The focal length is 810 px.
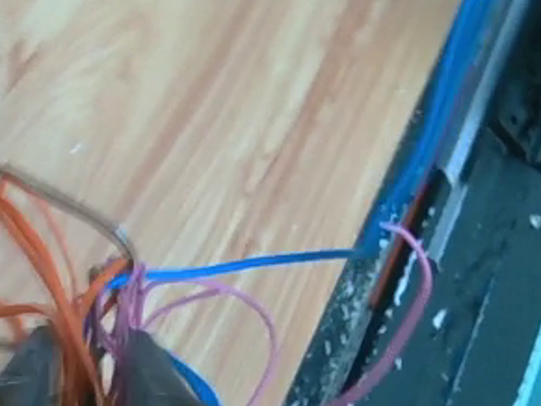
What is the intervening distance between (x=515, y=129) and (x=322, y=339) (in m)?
0.204

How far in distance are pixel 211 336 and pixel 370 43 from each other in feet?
0.652

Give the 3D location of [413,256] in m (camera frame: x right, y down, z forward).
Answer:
(0.077, 0.031, 0.481)

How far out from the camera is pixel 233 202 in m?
0.400

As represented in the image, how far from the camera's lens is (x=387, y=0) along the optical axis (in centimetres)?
49.4

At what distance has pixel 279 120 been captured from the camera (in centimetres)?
42.7

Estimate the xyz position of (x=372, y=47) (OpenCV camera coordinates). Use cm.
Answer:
(5.4, -8.7, 48.1)

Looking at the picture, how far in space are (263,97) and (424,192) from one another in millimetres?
127

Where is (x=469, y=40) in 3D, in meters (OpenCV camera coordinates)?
(0.118, -0.100, 0.542)

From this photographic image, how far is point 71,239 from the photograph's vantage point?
1.107ft

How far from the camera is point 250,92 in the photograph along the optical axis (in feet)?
1.363

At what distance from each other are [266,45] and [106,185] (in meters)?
0.124

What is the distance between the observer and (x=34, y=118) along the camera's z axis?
1.091 ft

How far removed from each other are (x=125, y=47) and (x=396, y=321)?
0.215 meters

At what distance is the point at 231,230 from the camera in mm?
397

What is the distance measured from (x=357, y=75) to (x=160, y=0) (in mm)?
132

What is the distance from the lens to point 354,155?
18.12 inches

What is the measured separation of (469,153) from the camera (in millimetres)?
525
